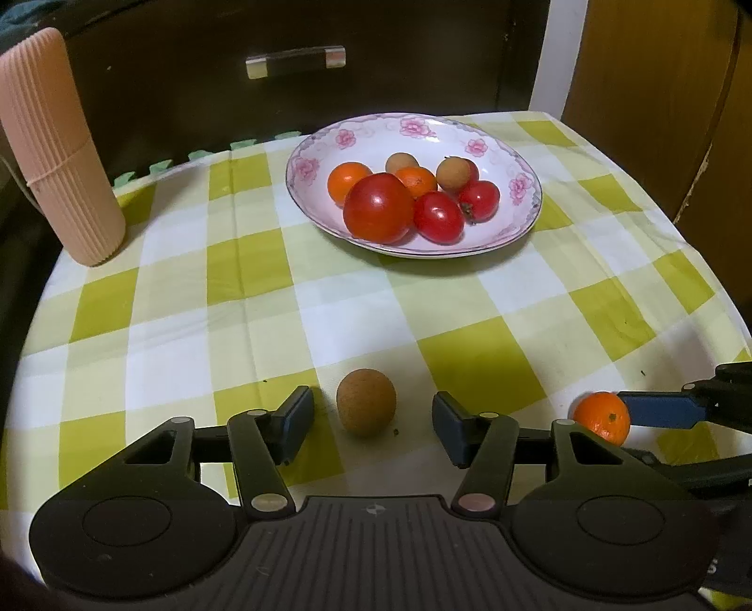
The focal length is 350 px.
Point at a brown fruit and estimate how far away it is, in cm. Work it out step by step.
Location: (367, 408)
Edge pixels: (366, 368), (366, 438)
Apparent size = 438 − 368 = 70 px
Actual size ≈ 3.1 cm
Depth = focal length × actual size ÷ apparent size = 350 × 3.1 ÷ 70 = 15.5 cm
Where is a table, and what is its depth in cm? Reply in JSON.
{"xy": [198, 301], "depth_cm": 19.2}
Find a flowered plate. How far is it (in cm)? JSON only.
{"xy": [522, 188], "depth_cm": 22.6}
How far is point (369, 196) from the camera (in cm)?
18.7
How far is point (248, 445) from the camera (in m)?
0.082
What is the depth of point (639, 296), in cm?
20.4
